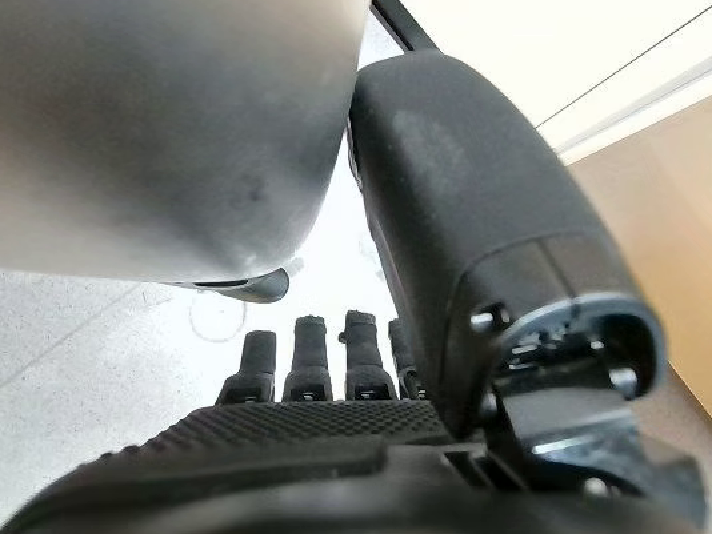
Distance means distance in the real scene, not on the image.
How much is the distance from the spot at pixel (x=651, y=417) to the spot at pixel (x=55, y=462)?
100.3 cm

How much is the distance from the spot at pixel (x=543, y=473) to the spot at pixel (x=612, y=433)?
0.9 cm

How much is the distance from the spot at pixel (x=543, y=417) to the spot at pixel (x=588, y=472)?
0.7 cm

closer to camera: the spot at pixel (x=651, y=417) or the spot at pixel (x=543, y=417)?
the spot at pixel (x=543, y=417)

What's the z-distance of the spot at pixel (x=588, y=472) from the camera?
4.9 cm

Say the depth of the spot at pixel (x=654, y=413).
79.5 cm

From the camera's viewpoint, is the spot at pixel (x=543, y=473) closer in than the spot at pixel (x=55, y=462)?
yes

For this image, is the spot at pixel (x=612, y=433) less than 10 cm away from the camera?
yes

